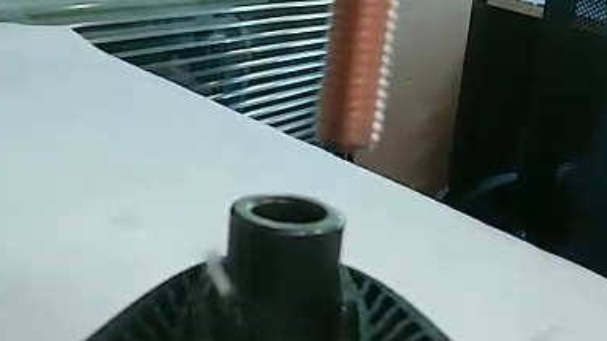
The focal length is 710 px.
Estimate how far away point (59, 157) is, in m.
0.49
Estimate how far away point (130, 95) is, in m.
0.62
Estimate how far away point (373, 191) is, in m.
0.52
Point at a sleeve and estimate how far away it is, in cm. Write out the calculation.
Pixel: (282, 310)
Opposite edges: (213, 314), (341, 314)
Apparent span = 341 - 213 = 128 px
Actual span ~ 2.3 cm
Distance from the camera = focal length * actual span / apparent span = 710 * 2.3 / 128 = 12.8 cm
